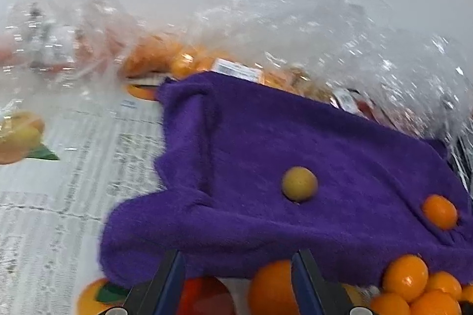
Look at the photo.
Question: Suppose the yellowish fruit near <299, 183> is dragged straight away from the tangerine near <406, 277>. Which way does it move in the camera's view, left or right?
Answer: left

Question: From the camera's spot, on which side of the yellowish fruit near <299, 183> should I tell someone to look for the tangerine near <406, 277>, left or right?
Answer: right

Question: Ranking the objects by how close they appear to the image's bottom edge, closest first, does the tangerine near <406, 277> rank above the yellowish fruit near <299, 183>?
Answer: yes

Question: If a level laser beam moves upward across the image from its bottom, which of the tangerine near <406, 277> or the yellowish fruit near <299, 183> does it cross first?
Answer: the tangerine

